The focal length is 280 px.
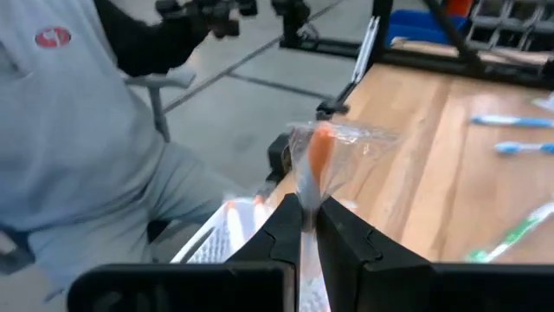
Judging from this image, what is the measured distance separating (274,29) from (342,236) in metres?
3.806

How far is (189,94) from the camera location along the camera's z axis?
2.477m

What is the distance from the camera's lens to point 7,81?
0.467 meters

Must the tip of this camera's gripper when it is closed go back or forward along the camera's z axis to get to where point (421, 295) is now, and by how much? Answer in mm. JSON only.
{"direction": "back", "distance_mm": 71}

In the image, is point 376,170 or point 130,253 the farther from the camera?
point 130,253

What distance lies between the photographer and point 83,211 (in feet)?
2.090

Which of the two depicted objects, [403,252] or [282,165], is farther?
[282,165]

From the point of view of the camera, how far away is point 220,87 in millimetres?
2508

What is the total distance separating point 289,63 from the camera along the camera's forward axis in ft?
9.083

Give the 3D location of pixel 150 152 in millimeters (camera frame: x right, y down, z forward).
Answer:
(-350, -11, 760)

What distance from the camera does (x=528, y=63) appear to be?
1.944 feet

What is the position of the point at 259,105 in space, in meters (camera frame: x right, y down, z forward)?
(-0.152, -0.416, 2.244)

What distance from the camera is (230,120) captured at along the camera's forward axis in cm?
211.0

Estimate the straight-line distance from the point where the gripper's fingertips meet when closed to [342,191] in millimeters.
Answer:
315

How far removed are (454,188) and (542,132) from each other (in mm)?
221

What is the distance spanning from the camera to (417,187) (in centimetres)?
40.5

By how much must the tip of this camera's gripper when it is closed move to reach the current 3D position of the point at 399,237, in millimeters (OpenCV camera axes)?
(143, 82, 241)

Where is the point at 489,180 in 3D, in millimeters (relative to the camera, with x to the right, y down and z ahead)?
(308, 34, 401)

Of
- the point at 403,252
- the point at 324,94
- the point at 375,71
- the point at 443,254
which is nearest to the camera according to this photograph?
the point at 403,252

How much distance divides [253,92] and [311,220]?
239.6 cm

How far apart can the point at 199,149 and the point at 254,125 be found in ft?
1.411

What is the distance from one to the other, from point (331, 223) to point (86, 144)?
0.664 m

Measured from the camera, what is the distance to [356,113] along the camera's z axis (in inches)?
21.87

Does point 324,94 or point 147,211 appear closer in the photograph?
point 147,211

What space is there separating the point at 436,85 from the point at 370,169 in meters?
0.311

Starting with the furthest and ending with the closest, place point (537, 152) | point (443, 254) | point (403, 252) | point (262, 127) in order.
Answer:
point (262, 127)
point (537, 152)
point (443, 254)
point (403, 252)

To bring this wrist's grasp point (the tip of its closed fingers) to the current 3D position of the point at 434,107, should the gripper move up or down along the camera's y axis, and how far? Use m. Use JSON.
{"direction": "up", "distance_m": 0.115}
